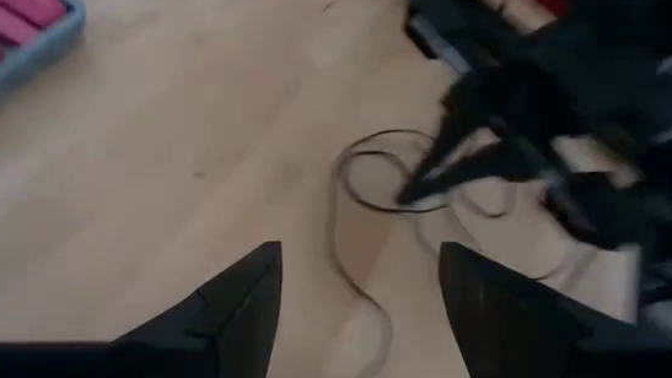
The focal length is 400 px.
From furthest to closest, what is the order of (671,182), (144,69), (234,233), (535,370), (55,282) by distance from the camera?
(671,182)
(144,69)
(234,233)
(55,282)
(535,370)

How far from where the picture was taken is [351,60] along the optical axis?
0.396 meters

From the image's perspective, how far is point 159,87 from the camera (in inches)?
11.71

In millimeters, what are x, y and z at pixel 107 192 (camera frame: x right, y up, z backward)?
(-147, -2, -250)

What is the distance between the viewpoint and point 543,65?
21.4 centimetres

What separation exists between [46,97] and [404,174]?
0.278 meters

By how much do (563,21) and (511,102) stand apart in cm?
5.3

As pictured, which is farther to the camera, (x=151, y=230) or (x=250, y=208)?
(x=250, y=208)

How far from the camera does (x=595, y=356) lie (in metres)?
0.054

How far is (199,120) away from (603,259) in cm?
41.6

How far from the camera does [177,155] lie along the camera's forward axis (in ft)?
0.917

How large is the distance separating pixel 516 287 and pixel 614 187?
187 mm

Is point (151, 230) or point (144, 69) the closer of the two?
point (151, 230)

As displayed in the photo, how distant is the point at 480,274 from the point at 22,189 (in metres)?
0.263

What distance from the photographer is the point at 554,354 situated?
6.2 centimetres

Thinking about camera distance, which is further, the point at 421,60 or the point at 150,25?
the point at 421,60

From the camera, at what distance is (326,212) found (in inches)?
12.13

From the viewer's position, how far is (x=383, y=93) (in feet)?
1.289

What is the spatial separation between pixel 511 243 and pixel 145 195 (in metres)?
0.313

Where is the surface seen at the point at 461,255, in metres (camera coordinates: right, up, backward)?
(0.029, -0.016, -0.094)

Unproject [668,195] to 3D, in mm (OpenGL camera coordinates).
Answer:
(411, -8, -498)

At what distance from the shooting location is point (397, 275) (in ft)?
1.013

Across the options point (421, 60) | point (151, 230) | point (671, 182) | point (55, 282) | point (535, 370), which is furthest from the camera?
point (671, 182)
